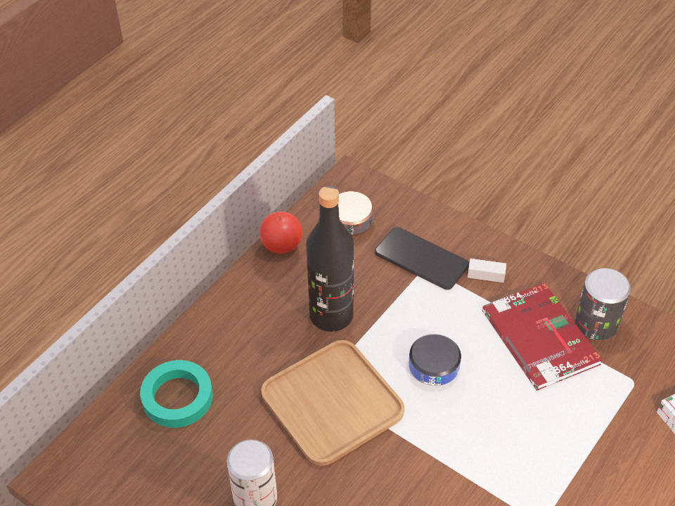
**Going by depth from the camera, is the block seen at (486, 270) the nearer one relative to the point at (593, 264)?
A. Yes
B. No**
A

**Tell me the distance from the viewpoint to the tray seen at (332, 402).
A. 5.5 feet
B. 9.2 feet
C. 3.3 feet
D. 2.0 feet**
A

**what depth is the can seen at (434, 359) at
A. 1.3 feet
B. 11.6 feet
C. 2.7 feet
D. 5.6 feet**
D

